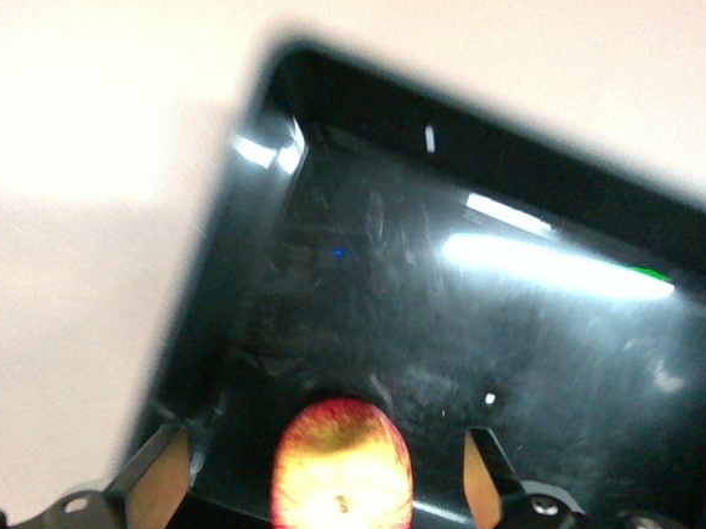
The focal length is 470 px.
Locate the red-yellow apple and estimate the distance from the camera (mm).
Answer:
(342,484), 203 mm

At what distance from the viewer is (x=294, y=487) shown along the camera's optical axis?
0.671 feet

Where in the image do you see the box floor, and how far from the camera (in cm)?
(451,333), 26.7 cm

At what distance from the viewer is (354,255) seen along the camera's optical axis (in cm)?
26.3

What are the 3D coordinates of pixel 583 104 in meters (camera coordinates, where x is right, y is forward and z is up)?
(0.129, 0.263, 0.089)

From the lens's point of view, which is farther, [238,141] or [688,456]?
[688,456]

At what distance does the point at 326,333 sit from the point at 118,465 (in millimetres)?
122

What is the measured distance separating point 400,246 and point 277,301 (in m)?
0.075

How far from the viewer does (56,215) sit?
0.852 ft

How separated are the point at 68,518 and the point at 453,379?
0.207 metres

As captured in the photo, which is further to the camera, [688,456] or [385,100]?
[688,456]

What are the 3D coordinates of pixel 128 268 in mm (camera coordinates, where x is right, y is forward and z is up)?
(-125, 262, -2)

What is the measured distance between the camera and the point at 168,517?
134mm

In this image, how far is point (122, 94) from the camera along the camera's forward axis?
0.842 ft

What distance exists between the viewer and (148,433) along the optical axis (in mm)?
183

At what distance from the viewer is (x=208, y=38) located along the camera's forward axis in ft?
0.840

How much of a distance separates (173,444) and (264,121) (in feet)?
0.381

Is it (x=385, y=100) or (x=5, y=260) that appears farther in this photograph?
(x=5, y=260)

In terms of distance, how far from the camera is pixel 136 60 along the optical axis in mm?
256
